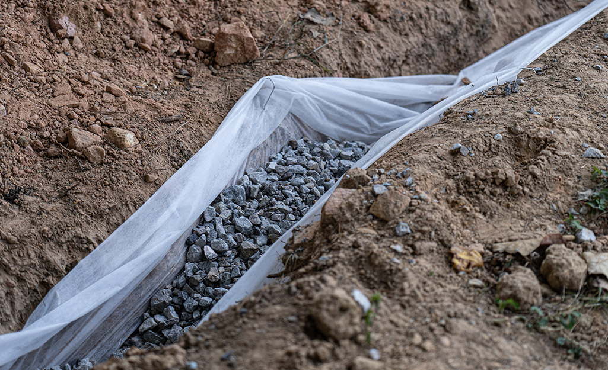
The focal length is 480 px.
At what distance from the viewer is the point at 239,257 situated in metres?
2.79

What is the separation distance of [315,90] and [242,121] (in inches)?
23.9

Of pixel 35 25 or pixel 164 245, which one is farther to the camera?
pixel 35 25

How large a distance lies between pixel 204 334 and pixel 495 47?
444cm

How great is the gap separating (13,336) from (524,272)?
7.48 ft

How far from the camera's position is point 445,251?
210cm

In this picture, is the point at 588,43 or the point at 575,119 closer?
the point at 575,119

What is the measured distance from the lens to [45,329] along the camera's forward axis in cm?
225

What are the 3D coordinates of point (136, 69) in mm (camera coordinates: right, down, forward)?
(-1188, -819, 3385)

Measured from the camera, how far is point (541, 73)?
3217mm

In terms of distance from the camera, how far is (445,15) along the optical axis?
4.52m

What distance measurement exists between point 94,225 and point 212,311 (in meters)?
0.88

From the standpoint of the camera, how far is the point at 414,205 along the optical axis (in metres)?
2.22

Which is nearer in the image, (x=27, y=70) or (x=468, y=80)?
(x=27, y=70)

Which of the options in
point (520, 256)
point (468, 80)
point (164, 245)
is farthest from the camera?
point (468, 80)

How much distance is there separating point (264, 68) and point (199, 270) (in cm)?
165

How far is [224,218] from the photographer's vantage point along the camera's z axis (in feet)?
9.37

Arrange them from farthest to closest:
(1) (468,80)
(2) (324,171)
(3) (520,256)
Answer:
1. (1) (468,80)
2. (2) (324,171)
3. (3) (520,256)

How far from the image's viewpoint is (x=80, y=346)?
2502mm

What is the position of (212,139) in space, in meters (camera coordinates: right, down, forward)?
(-0.56, -0.28, 2.93)

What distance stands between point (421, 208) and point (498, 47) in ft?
11.6

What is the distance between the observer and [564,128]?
2641 millimetres

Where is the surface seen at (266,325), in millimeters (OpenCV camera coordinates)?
(-141, 522, 1774)
